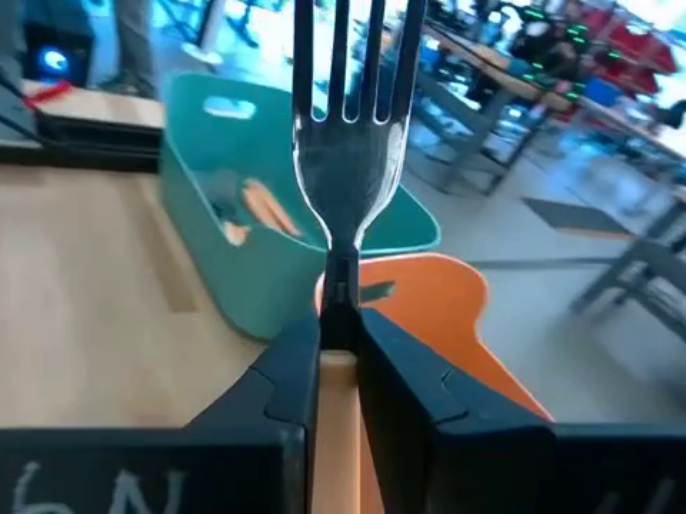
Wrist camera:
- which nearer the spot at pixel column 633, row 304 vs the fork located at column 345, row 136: The fork located at column 345, row 136
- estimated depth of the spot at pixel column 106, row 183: 45.2 centimetres
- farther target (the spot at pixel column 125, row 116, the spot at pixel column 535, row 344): The spot at pixel column 535, row 344
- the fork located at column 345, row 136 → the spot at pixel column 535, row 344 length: 238.4 centimetres
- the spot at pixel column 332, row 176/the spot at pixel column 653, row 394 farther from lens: The spot at pixel column 653, row 394
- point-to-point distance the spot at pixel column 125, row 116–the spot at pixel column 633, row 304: 343.9 centimetres
